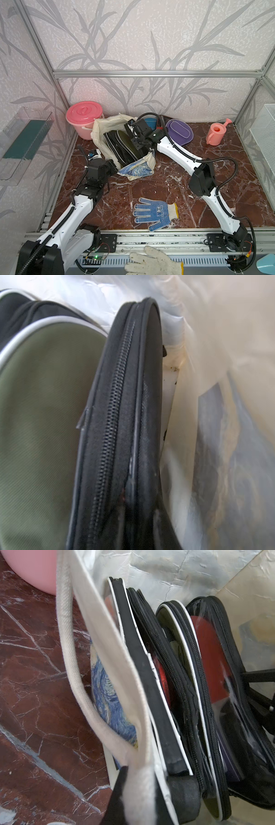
**depth from camera for the olive case at (36, 417)
Reply in plain English.**
The olive case at (36, 417) appears at a camera distance of 9.6 centimeters.

**The spot at pixel (43, 316) is less than 8 centimeters from camera, true?**
no

**Checking: how far is the olive case at (36, 417) from the spot at pixel (36, 308)? Reply in plain English.**
Taking depth into account, the olive case at (36, 417) and the spot at pixel (36, 308) are 9.4 centimeters apart.

**Q: distance between the spot at pixel (152, 537) and the spot at pixel (148, 496)? Reply in plain English.**
Straight-line distance, the spot at pixel (152, 537) to the spot at pixel (148, 496): 1.5 centimeters.

**delta depth the spot at pixel (36, 308) vs the spot at pixel (62, 406)? Reply in plain English.**
Subtracting the depth of the spot at pixel (62, 406) from that of the spot at pixel (36, 308) gives 2.3 centimeters.

**Can you tell how far the spot at pixel (152, 537) is from the camera? Reply in plain English.**
The estimated depth of the spot at pixel (152, 537) from the camera is 6.4 centimeters.

**From the viewpoint of this shot, is the spot at pixel (148, 320) under 6.5 centimeters away?**
no

**For this image, determine the depth of the spot at pixel (148, 496). Reply in plain English.**
The distance from the camera to the spot at pixel (148, 496) comes out to 6.7 centimeters.

